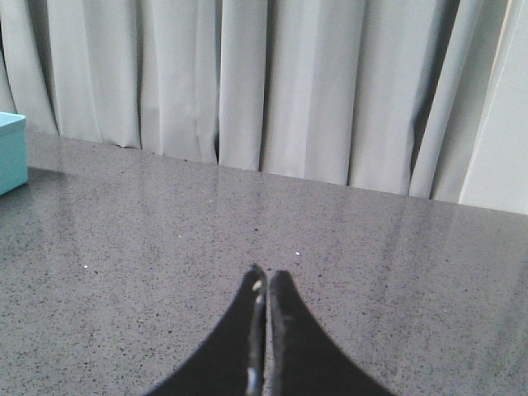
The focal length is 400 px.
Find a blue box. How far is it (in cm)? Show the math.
Position in the image: (13, 153)
Endpoints: (14, 114), (14, 187)
Size in pixels = 187 − 114 = 73 px
Physical size ≈ 10.8 cm
Depth = focal length × physical size / size in pixels = 400 × 10.8 / 73 = 59.2 cm
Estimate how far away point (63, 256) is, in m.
0.471
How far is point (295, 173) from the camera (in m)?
0.759
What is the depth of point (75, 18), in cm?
72.2
